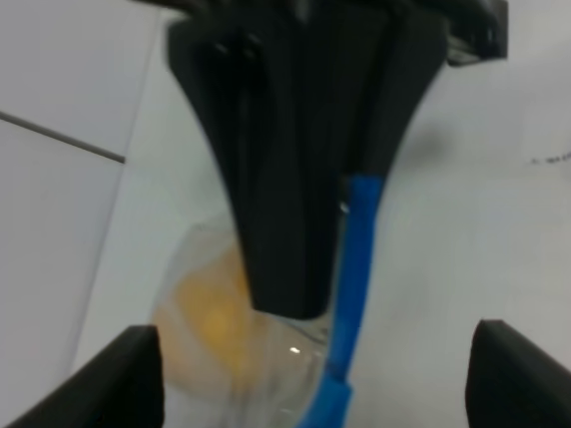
(1) What's the additional depth of point (4, 67) compared with point (508, 86)?
A: 448 millimeters
B: 268 millimeters
Solution: B
(2) In this photo, does point (44, 110) lie less than 870 millimeters from the point the shot was taken from?
A: Yes
B: No
Solution: A
(3) Point (81, 161) closer than point (538, 290)?
A: No
B: Yes
Solution: A
(4) Would you say point (94, 281) sits under 1000 millimeters away from the camera?
A: No
B: Yes
Solution: B
(5) Point (11, 12) is how far from the camera?
A: 843 millimeters
B: 572 millimeters
C: 388 millimeters
Solution: B
